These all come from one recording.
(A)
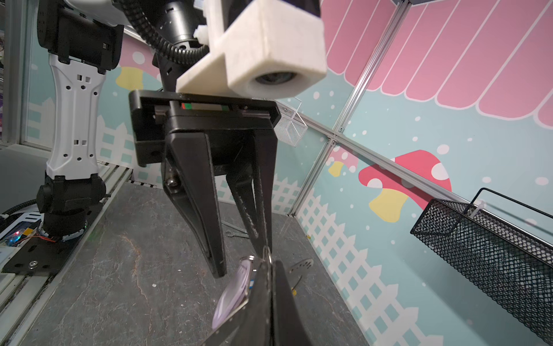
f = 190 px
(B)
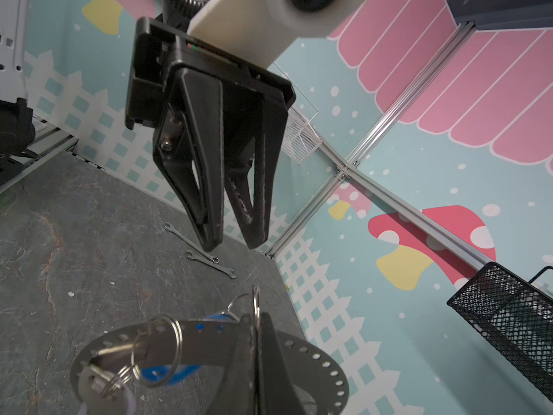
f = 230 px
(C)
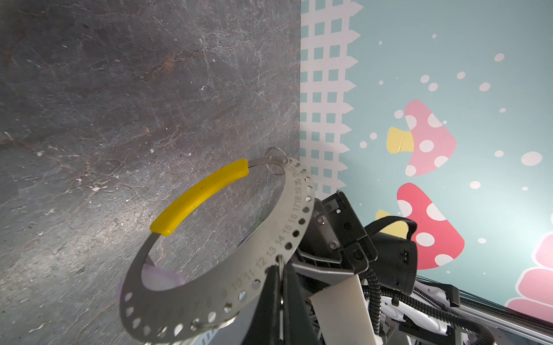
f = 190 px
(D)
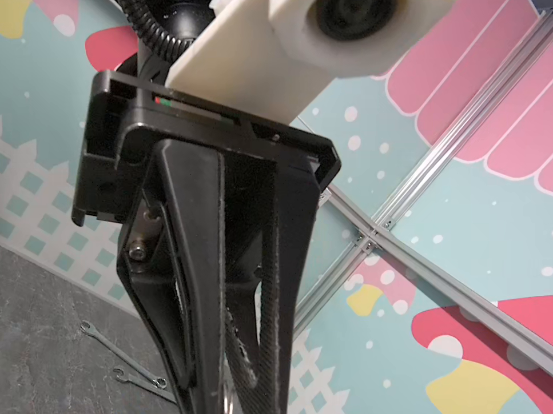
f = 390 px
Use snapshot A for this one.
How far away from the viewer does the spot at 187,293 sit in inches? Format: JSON {"answer_in": 16.9}
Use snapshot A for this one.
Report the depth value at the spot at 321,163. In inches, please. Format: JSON {"answer_in": 36.4}
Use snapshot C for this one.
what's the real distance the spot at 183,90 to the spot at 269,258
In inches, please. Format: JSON {"answer_in": 9.8}
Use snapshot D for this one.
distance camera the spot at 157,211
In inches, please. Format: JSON {"answer_in": 5.1}
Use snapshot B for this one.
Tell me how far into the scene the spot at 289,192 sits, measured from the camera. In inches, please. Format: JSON {"answer_in": 33.8}
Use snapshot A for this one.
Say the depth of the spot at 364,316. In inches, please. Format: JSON {"answer_in": 23.5}
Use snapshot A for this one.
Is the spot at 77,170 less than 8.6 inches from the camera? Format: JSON {"answer": false}
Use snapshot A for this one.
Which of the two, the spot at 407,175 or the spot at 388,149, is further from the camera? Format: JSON {"answer": "spot at 388,149"}
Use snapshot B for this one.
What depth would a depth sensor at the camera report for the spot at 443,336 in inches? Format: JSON {"answer_in": 19.9}
